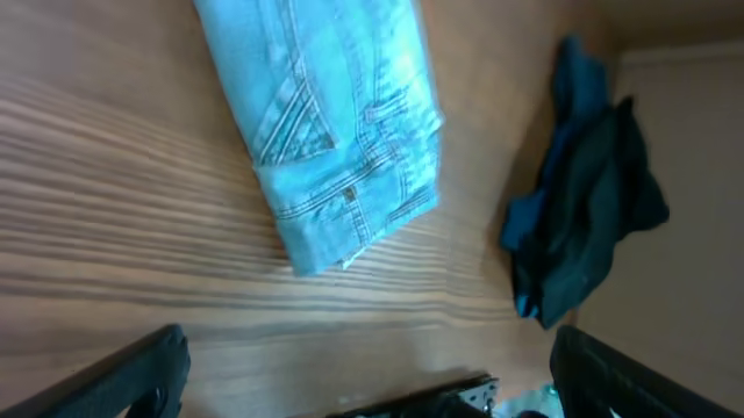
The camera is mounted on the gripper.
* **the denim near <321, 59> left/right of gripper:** left
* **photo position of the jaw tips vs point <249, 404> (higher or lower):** higher
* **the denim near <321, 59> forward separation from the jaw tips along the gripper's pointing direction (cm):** 20.8
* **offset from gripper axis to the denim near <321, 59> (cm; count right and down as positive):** (-3.5, -5.1)
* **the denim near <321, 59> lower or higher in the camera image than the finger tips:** higher
